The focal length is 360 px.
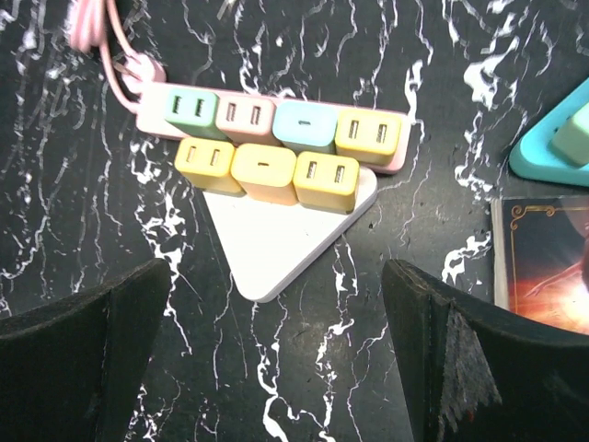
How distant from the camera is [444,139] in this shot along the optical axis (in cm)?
29.1

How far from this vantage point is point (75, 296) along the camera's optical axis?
0.10 metres

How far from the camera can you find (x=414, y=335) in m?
0.11

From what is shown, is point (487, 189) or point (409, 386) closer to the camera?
point (409, 386)

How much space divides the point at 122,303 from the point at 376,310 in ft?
0.75

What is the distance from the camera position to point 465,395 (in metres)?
0.08

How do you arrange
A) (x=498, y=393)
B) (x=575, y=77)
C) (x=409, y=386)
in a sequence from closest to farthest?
(x=498, y=393)
(x=409, y=386)
(x=575, y=77)

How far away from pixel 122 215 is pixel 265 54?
0.20m

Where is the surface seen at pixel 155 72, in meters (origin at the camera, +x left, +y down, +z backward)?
(0.125, -0.137, -0.323)

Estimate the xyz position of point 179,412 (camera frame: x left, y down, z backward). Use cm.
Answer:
(10.6, 17.2, -32.7)

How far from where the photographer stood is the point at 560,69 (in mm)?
276

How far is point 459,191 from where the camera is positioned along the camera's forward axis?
0.943ft

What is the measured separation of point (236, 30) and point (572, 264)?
1.098ft

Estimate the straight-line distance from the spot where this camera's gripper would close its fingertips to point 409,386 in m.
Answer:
0.07

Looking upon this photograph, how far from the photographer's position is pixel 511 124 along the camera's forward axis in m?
0.28

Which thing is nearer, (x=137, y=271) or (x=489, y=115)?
(x=137, y=271)

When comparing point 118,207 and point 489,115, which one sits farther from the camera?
point 118,207

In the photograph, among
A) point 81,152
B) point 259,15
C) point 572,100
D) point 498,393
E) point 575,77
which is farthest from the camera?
point 81,152

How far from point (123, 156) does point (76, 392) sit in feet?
1.00

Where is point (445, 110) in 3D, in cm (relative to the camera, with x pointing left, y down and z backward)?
(-12.2, -9.3, -29.2)

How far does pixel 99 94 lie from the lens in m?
0.35

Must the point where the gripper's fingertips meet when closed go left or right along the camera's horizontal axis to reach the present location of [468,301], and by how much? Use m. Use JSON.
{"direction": "right", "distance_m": 0.054}

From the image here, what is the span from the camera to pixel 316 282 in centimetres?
30.7

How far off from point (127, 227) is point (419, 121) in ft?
0.92

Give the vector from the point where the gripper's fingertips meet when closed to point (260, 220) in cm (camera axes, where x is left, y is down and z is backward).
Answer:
(1.8, -2.0, -12.5)

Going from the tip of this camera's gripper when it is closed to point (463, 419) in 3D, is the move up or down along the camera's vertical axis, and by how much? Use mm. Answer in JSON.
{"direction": "down", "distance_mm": 28}

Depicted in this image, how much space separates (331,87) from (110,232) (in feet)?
0.81
